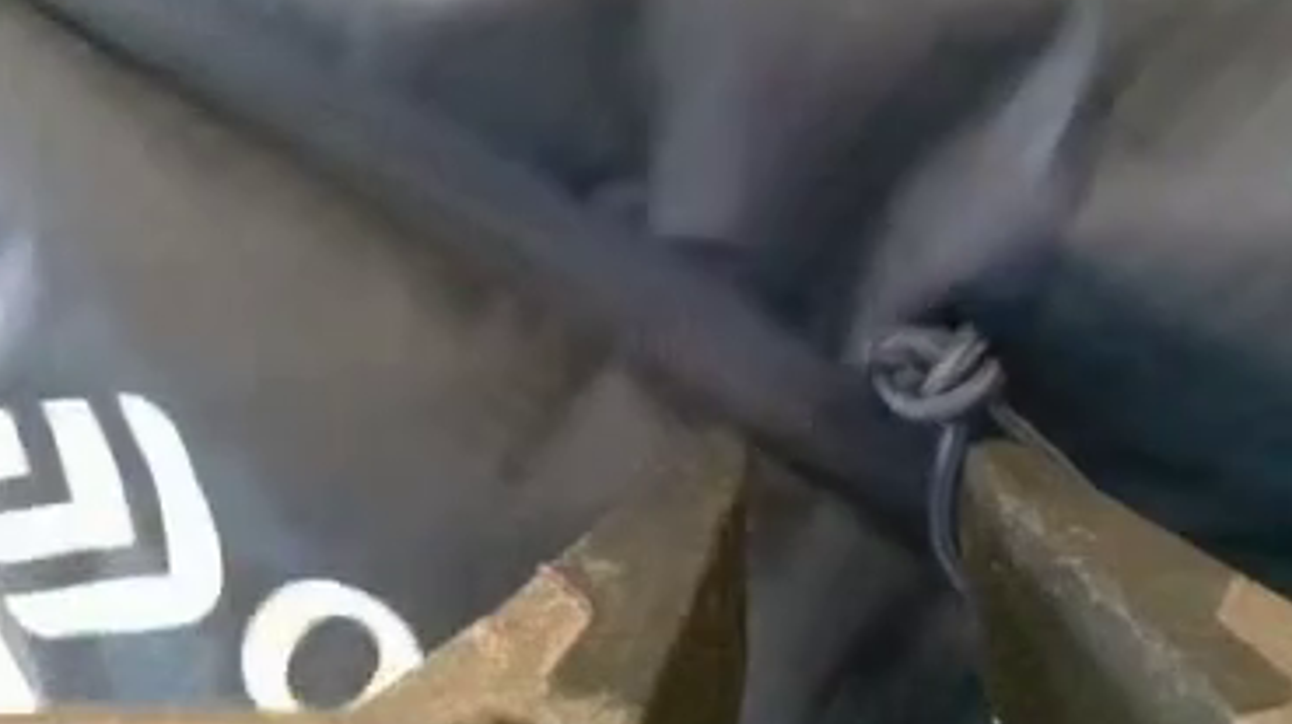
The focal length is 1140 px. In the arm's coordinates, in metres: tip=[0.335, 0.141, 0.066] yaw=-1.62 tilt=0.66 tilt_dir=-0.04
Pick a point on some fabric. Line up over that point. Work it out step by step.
Fabric: pixel (887, 8)
Spot straight below the gripper: (865, 481)
Gap right in the image ≈ 0.001 m
Gap up in the image ≈ 0.038 m
Image right, in the arm's axes = (cos(yaw), sin(yaw)) = (cos(-1.62), sin(-1.62)) = (-0.049, -0.999)
Image up, in the arm's axes = (-sin(yaw), cos(yaw)) = (0.999, -0.049)
Move = gap right × image right + gap up × image up = 0.001 × (-0.049, -0.999) + 0.038 × (0.999, -0.049) = (0.038, -0.003) m
Goal = tip + move = (0.335, 0.141) + (0.038, -0.003) = (0.373, 0.138) m
Length of the move = √(0.038² + (-0.003)²) = 0.038 m
Lined up before the move (within 0.02 m)? 0.038 ≥ 0.02, so no
